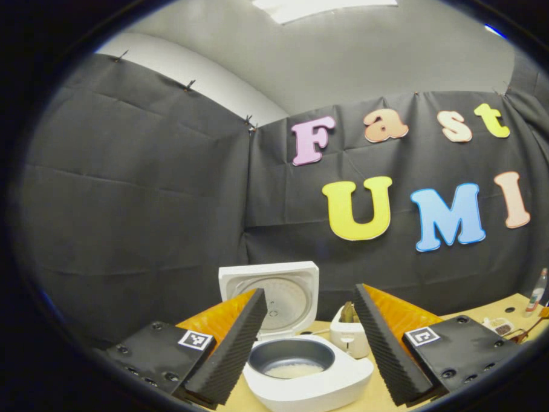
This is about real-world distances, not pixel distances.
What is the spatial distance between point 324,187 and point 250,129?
3.143ft

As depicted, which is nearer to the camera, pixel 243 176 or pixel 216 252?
pixel 216 252

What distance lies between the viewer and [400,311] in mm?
83

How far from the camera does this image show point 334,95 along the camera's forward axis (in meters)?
2.508

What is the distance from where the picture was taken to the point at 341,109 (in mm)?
1077

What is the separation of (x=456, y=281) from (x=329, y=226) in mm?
723

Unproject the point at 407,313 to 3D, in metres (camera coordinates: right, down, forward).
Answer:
(0.076, 0.075, 0.078)

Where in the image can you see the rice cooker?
(305, 377)

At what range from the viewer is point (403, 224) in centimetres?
73.4

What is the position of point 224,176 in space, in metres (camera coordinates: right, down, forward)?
(-0.330, -0.213, 1.203)

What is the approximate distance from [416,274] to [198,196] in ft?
3.912

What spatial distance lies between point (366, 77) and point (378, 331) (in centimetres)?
302.5

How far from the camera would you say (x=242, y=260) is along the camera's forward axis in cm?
117.0

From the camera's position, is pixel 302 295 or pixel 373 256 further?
pixel 373 256

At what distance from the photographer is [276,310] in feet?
1.526

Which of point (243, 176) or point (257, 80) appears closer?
point (243, 176)

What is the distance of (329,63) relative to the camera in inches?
71.75

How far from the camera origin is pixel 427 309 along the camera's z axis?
0.553m
